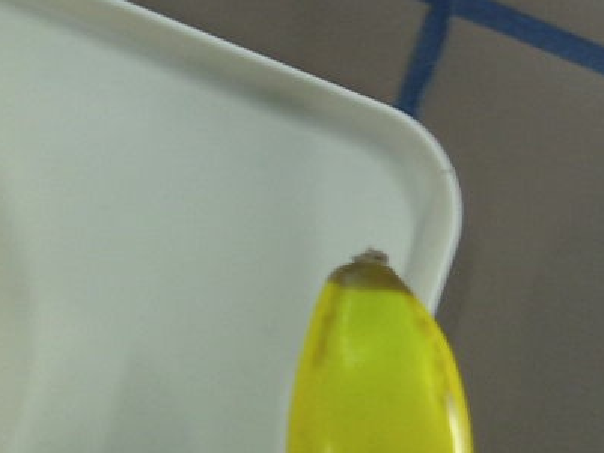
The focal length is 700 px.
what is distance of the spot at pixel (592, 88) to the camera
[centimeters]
Roughly 25.2cm
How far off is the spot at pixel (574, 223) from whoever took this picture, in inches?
Roughly 9.8in
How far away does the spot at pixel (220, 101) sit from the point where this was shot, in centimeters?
Roughly 23.4cm
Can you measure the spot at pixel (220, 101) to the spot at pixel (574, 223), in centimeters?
Roughly 13.2cm
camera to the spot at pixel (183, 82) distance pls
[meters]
Roughly 0.233m
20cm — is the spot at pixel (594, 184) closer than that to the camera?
No
